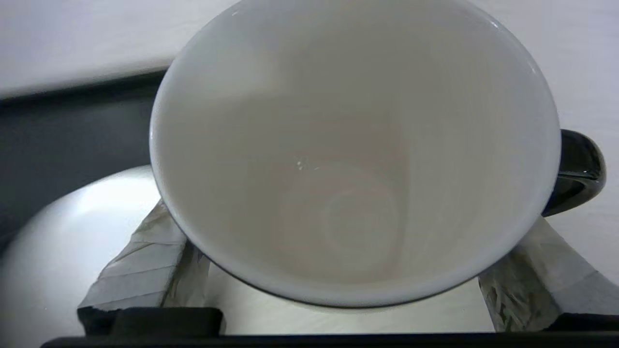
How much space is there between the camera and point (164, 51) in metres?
0.257

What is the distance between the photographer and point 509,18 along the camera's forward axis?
0.244 meters

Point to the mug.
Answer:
(353,159)
